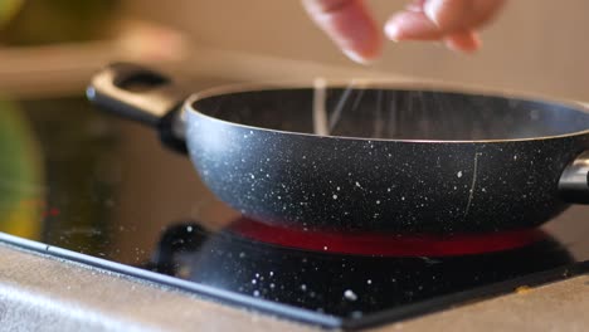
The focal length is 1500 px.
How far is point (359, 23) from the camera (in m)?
0.81
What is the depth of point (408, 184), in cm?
64.4
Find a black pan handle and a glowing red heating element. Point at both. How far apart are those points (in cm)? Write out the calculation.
Black pan handle: at (141, 99), depth ~ 81.0 cm
Glowing red heating element: at (387, 242), depth ~ 68.8 cm
Gap across the image ~ 14.4 cm
Depth gap = 81.0 - 68.8 = 12.2 cm
Total distance = sqrt(gap across the image**2 + depth gap**2) = sqrt(14.4**2 + 12.2**2) = 18.9 cm
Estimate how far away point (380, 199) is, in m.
0.65
